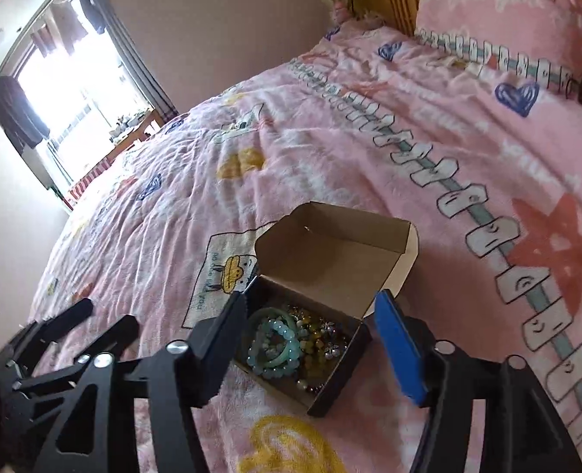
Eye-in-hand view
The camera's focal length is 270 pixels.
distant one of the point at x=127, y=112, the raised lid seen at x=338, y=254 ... the point at x=127, y=112
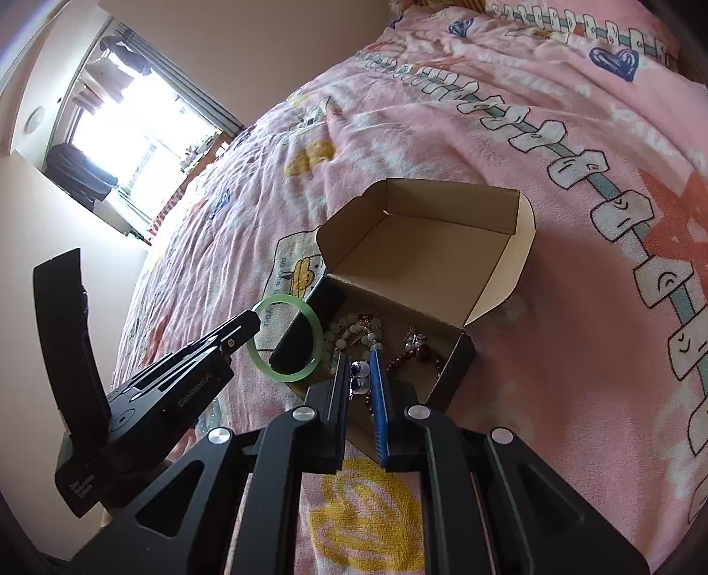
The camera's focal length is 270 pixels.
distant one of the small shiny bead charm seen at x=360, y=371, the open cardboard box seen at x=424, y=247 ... the open cardboard box
